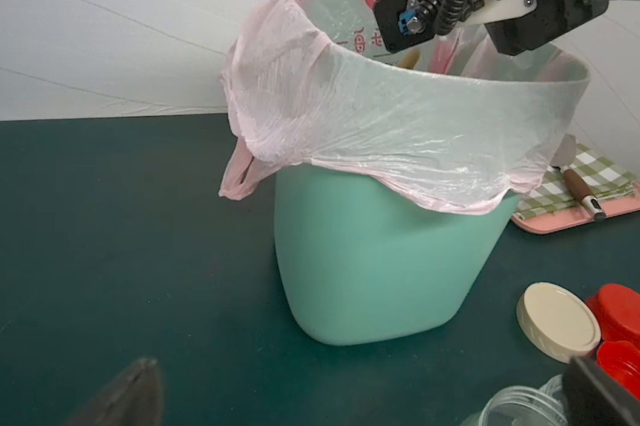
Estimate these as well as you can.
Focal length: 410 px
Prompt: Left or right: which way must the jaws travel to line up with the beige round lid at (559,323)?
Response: Right

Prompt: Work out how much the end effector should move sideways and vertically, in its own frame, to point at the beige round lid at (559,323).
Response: Right 20.3cm and down 24.3cm

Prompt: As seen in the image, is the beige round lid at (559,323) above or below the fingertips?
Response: Above

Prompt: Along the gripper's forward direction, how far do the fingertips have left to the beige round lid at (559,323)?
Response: 23.6cm

